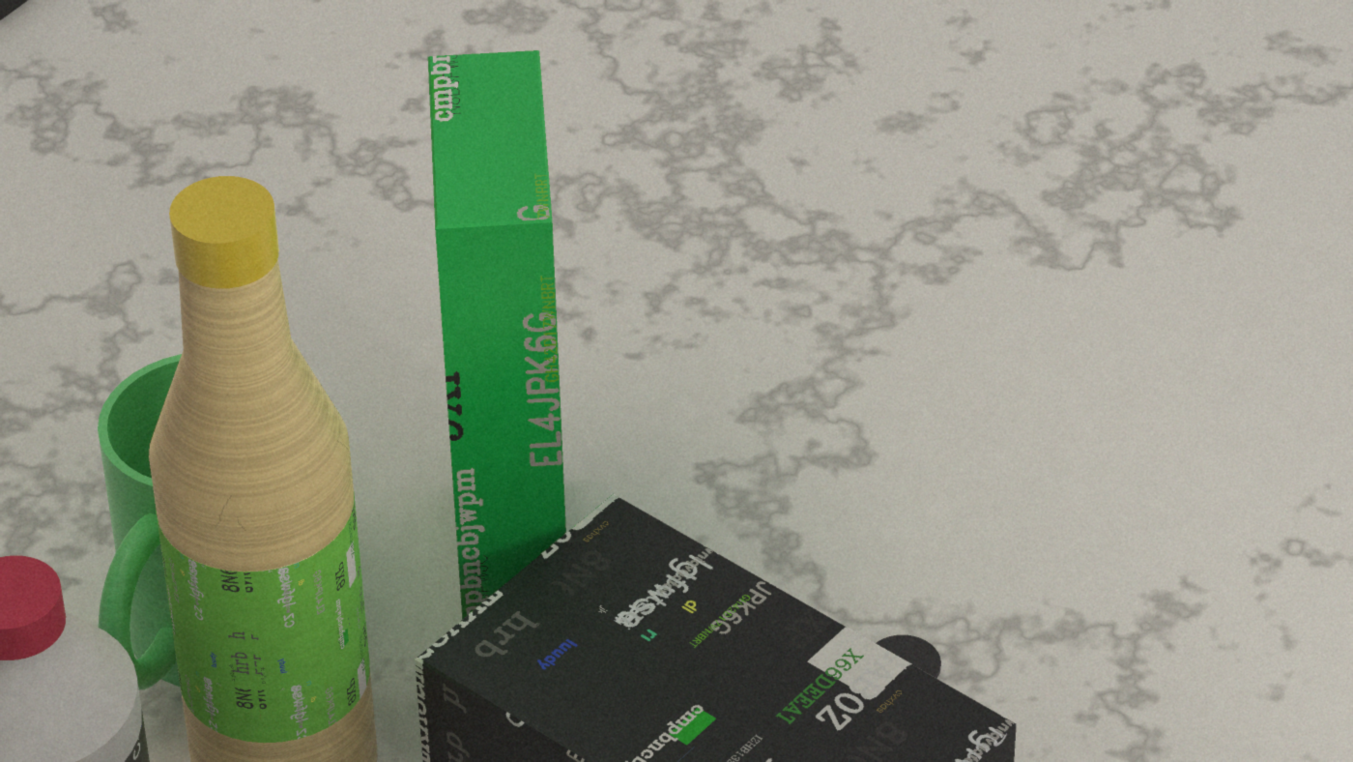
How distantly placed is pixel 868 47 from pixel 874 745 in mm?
425

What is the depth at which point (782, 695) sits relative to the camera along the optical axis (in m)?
1.28

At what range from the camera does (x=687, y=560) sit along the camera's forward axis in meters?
1.32

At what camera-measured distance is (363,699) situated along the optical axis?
130.8cm

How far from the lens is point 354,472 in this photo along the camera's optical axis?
1438 mm

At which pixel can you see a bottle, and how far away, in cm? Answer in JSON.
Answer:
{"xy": [256, 507], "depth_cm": 122.4}

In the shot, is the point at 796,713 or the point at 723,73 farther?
the point at 723,73

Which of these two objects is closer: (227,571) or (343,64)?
(227,571)

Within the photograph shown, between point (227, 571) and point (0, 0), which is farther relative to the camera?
point (0, 0)

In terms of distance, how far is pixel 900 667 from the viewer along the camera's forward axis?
1.28 m

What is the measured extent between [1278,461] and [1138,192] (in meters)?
0.15

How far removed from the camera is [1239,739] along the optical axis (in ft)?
4.40

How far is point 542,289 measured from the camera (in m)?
1.27

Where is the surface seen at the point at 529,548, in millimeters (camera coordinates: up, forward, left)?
(-54, 1341, 48)

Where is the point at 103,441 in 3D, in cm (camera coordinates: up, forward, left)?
(-1.9, 131.8, 18.2)

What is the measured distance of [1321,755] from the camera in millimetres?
1334

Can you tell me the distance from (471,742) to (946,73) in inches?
16.40

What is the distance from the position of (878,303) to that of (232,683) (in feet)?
1.08
